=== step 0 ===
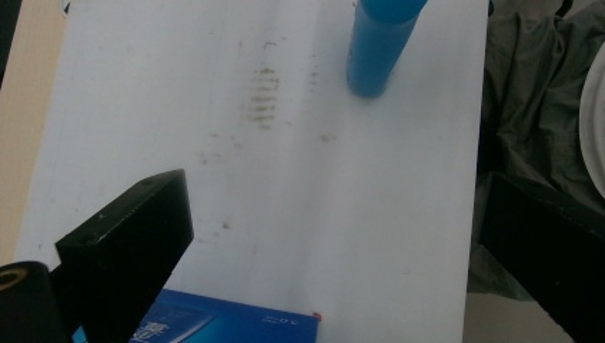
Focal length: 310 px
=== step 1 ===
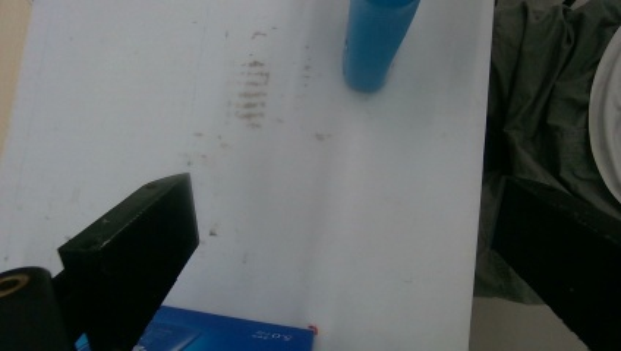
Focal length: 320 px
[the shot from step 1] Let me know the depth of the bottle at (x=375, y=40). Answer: 22.6cm
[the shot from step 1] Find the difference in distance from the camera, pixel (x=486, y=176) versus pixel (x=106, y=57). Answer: 11.3cm
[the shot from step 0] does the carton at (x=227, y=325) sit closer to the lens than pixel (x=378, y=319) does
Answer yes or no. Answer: yes
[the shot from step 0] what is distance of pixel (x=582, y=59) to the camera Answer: 42.0cm
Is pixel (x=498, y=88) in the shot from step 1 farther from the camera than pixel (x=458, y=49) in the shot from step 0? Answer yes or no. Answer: yes
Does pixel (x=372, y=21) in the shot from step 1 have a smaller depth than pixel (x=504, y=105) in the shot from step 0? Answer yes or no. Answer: yes
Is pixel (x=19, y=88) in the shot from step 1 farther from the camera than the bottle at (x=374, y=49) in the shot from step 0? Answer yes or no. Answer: yes
